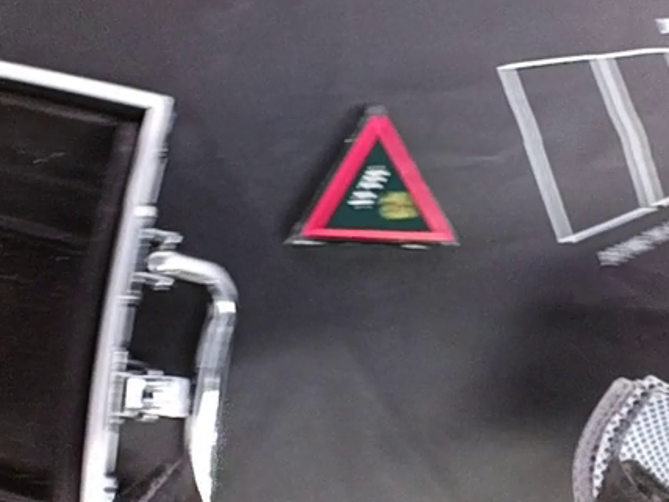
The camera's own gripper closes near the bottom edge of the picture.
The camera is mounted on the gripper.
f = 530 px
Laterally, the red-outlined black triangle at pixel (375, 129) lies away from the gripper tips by 1.0 centimetres left.
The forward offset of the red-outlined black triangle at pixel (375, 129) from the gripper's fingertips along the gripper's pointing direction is 15.6 centimetres.
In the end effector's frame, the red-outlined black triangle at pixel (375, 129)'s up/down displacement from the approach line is 2.7 centimetres up.
